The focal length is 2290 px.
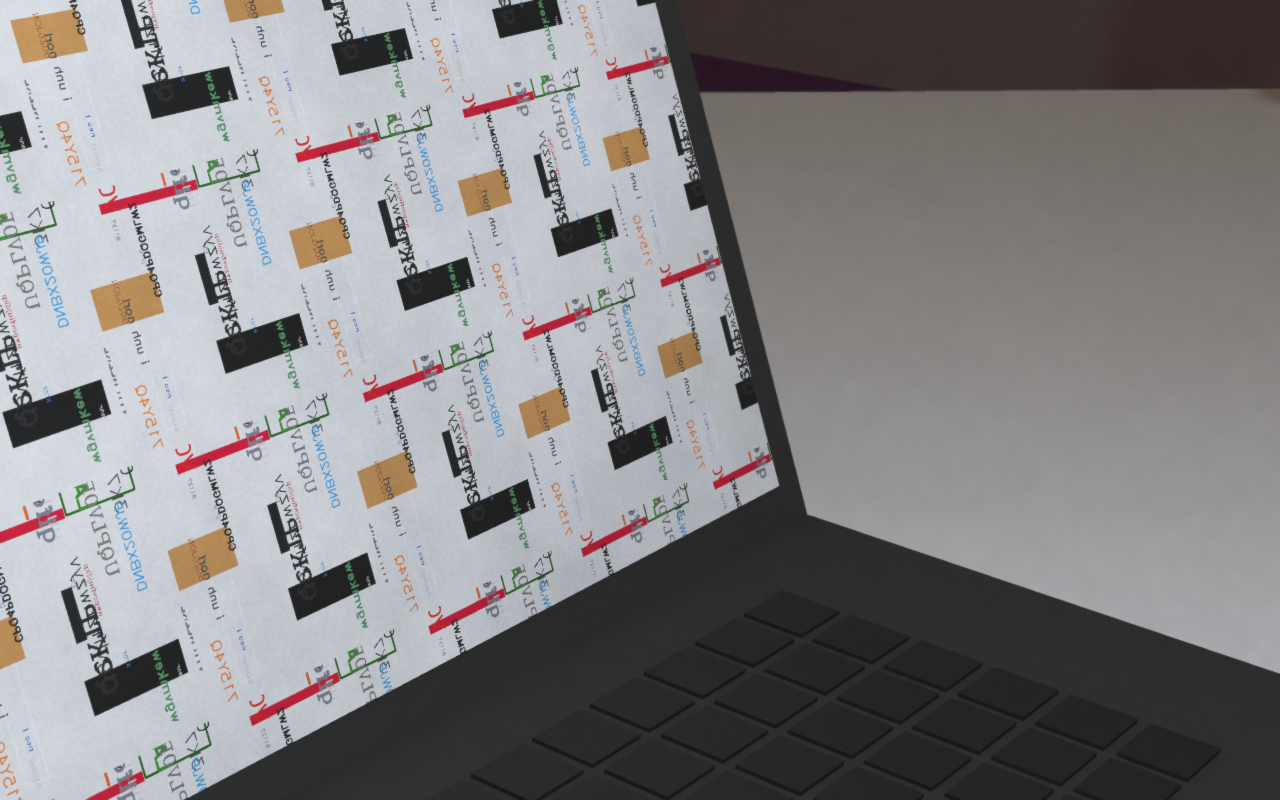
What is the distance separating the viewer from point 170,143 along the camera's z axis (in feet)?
1.460

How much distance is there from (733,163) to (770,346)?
21.5 centimetres

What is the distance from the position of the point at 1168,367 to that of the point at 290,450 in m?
0.362

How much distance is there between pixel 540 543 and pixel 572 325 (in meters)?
0.052

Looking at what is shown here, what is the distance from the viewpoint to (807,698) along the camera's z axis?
0.493m

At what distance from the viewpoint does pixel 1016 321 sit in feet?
2.517

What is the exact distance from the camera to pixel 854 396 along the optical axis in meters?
0.697

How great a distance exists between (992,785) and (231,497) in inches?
6.40

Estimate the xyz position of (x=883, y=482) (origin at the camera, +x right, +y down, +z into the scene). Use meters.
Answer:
(0.068, 0.023, 0.637)

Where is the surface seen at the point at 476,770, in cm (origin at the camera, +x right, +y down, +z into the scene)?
(-3.3, 7.4, 46.0)

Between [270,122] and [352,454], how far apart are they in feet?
0.229

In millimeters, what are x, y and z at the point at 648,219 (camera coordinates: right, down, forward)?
(2, -43, 552)

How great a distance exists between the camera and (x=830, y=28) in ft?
12.444

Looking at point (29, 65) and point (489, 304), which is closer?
point (29, 65)

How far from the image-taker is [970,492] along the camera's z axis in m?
0.632

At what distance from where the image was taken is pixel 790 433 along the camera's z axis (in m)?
0.667

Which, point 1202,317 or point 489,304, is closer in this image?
point 489,304

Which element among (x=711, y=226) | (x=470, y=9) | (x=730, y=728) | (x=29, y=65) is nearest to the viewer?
(x=29, y=65)

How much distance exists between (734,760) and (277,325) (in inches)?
5.06

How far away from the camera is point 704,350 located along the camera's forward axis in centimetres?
56.3

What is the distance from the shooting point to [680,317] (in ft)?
1.827

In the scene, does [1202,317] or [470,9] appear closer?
[470,9]

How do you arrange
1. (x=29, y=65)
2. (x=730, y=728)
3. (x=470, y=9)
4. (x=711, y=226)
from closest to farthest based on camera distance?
(x=29, y=65), (x=730, y=728), (x=470, y=9), (x=711, y=226)
